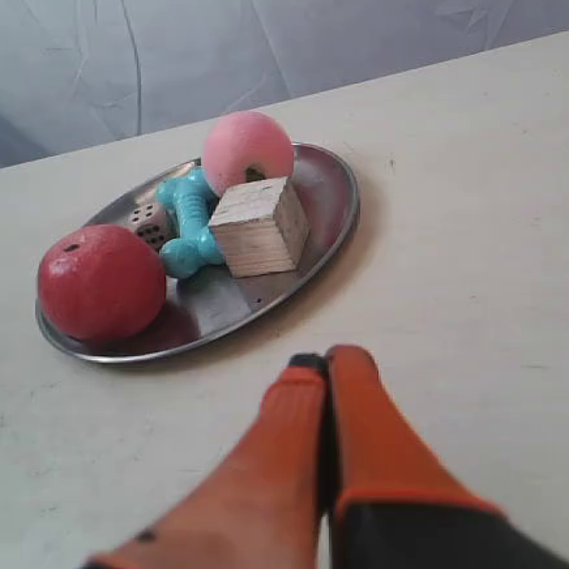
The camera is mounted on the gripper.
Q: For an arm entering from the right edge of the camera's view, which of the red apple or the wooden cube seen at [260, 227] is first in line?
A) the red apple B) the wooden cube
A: B
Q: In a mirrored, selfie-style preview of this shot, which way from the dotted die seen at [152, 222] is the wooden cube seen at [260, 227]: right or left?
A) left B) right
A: A
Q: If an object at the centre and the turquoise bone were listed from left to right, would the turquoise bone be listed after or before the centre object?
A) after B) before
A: B
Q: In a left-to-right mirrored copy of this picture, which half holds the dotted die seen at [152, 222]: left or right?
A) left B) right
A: B
